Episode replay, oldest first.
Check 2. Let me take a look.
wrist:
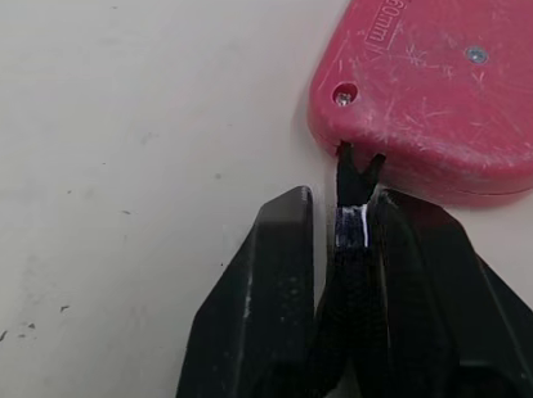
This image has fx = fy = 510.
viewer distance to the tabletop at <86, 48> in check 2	124 mm.
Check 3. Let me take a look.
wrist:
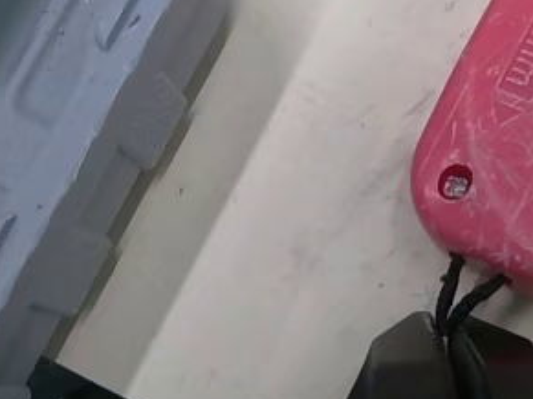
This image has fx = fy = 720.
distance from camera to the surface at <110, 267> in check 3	122 mm.
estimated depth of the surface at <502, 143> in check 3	90 mm.
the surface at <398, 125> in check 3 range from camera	113 mm.
